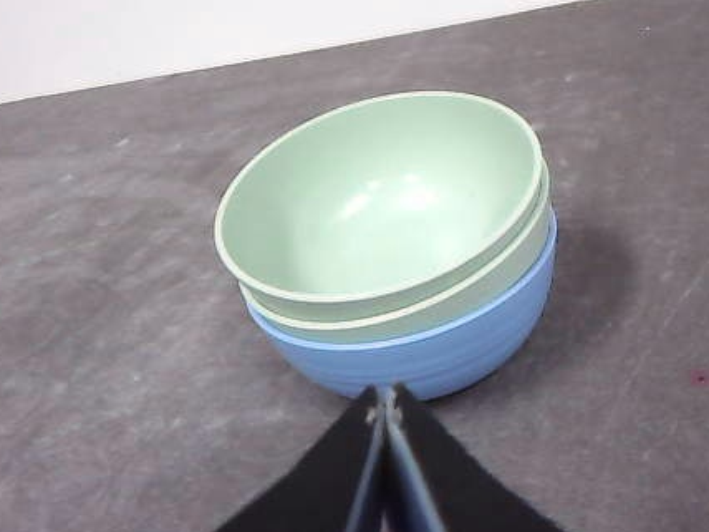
- Under 7.7 inches from the camera, the stacked bowls located at (x=398, y=256)? Answer yes or no.
= No
- What's the distance to the spot at (x=55, y=274) from the camera position (inches)? Digits only.
= 20.5
- hey which is further back, the spot at (x=191, y=181) or the spot at (x=689, y=259)
= spot at (x=191, y=181)
